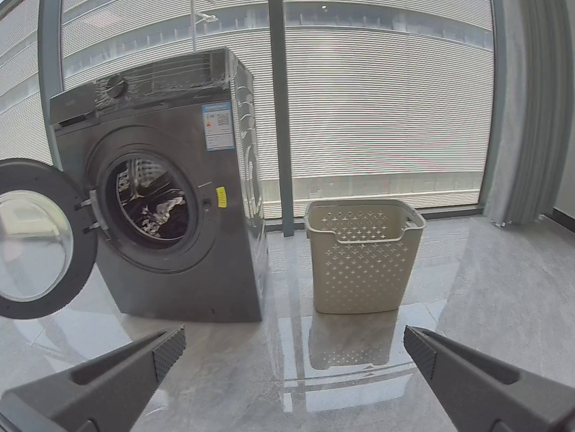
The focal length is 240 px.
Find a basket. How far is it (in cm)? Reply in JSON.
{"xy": [365, 243], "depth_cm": 66.5}
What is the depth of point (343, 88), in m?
1.16
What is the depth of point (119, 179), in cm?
60.6
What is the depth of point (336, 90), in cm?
116.5
